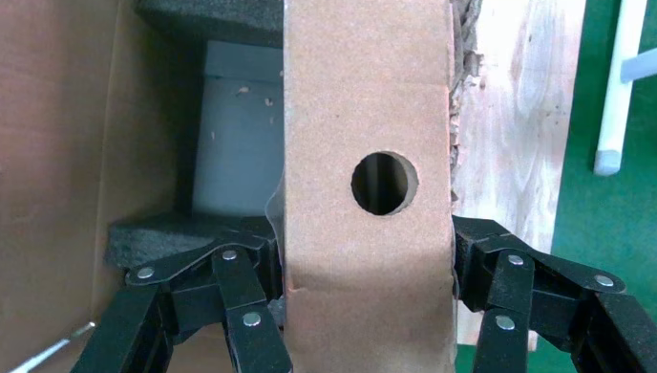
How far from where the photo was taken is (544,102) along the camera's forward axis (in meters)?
1.030

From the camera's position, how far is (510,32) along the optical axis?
101.2cm

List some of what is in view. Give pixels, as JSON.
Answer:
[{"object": "box", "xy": [367, 98]}]

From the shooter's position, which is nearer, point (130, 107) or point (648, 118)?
point (130, 107)

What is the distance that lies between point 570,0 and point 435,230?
1144 millimetres

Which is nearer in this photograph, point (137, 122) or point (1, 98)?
point (1, 98)

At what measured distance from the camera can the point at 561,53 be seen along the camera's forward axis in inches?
40.04

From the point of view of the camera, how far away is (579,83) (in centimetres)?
104.7

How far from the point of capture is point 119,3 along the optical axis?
0.393 meters

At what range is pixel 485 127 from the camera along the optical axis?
1041 millimetres

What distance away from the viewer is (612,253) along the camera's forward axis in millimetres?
1105

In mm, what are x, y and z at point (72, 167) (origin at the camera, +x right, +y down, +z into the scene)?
(-214, -15, 352)

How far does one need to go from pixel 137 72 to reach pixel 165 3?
7.5cm

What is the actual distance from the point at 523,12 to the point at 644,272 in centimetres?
77.6

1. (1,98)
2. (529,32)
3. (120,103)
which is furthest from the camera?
(529,32)

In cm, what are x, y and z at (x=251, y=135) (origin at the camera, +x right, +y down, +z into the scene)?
(-9.4, -6.2, 51.4)

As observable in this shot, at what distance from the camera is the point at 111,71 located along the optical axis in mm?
391

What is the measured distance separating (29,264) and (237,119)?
0.266m
